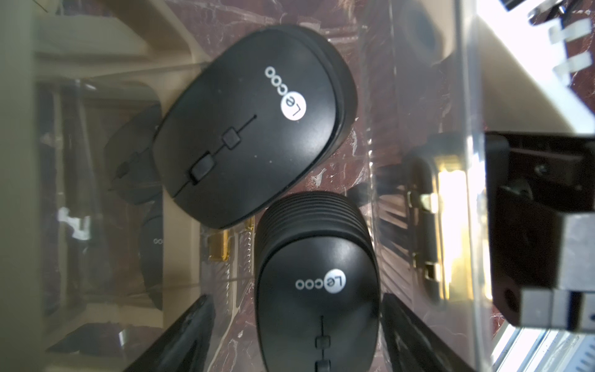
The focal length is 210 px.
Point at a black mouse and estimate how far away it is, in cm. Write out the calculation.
Position in the image: (261, 118)
Edge pixels: (207, 67), (299, 179)
Apparent span = sqrt((299 - 207)^2 + (179 - 67)^2) = 145 px
Real span: about 5.8 cm
Distance from the camera = focal length * real span / apparent span = 210 * 5.8 / 145 = 8.4 cm
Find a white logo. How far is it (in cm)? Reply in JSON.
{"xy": [292, 101], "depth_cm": 8.1}
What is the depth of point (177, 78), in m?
0.107
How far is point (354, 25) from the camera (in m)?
0.260
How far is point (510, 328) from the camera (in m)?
0.278
